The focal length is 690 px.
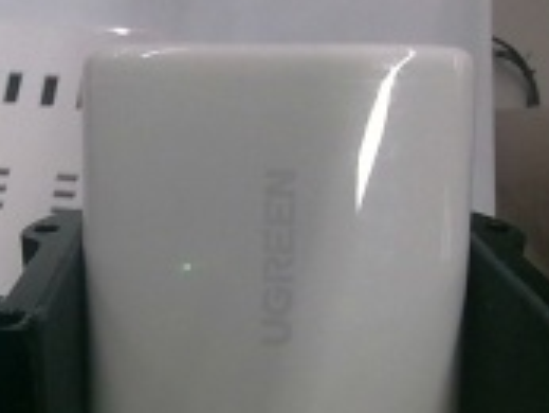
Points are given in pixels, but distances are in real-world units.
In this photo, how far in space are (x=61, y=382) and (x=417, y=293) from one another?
0.152 ft

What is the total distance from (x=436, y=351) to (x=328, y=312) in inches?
0.60

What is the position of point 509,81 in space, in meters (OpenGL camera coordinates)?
(0.317, 0.169, -0.990)

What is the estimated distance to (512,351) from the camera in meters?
0.083

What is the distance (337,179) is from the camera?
89 millimetres

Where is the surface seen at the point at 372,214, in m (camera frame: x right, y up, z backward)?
(0.012, -0.001, -0.090)

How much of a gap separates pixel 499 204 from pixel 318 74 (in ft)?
1.137

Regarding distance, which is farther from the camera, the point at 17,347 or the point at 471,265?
the point at 471,265

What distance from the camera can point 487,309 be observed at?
9.0cm

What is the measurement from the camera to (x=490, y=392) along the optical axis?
88 mm

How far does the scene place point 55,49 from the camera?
10.11 inches

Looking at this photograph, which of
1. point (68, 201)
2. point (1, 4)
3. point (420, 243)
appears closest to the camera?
point (420, 243)

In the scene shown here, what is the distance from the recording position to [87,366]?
0.091 meters

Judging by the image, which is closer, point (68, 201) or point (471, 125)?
point (471, 125)

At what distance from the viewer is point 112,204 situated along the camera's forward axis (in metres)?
0.089

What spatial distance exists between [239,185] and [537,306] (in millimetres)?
38

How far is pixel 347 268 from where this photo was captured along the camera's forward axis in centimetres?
9.0

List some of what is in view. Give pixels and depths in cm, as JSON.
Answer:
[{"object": "white USB charger", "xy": [271, 262], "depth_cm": 8.9}]
